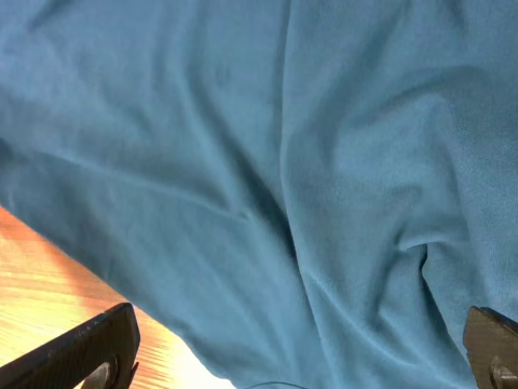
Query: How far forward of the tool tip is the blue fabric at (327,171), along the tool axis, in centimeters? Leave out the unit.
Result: 19.1
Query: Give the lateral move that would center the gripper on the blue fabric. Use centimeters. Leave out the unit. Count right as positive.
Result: +1.4
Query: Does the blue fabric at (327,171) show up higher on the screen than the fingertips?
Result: yes
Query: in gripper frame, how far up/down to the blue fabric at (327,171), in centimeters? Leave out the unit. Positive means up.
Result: -2.9
